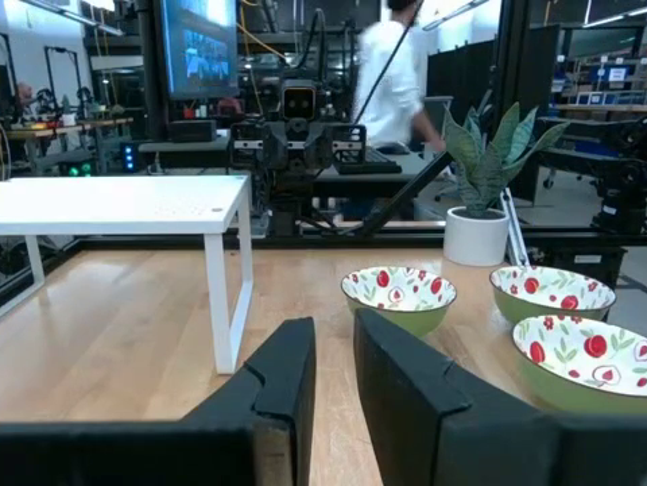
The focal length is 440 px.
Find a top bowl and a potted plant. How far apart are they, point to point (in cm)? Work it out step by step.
Top bowl: at (537, 290), depth ≈ 51.8 cm
Potted plant: at (489, 161), depth ≈ 65.0 cm
Offset across the image ≈ 18.1 cm
Depth offset = 65.0 - 51.8 = 13.2 cm
Total distance = √(offset across the image² + depth offset²) = √(18.1² + 13.2²) = 22.4 cm
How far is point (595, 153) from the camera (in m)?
0.750
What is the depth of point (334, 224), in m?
0.855
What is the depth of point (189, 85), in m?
1.158
